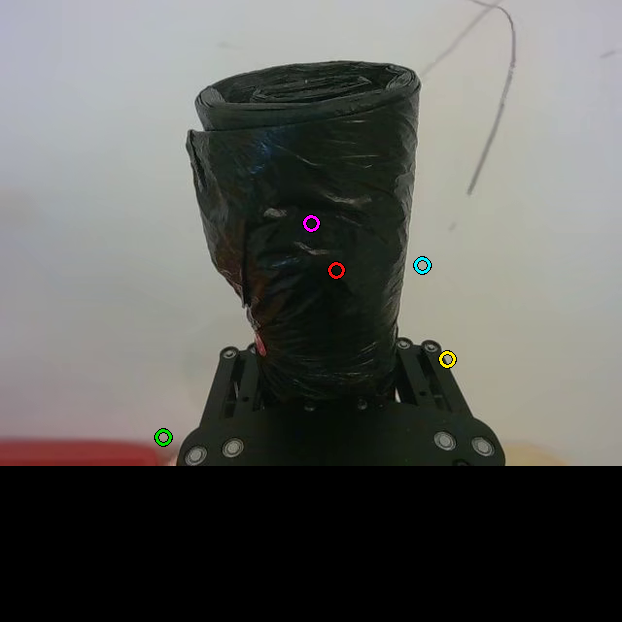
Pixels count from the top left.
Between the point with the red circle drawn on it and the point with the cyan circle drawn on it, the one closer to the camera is the point with the red circle drawn on it.
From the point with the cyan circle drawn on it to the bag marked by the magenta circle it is 0.193 m.
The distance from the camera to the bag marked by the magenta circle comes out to 0.083 m.
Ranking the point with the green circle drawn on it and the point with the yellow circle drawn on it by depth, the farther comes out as the point with the green circle drawn on it.
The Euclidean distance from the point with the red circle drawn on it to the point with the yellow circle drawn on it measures 0.238 m.
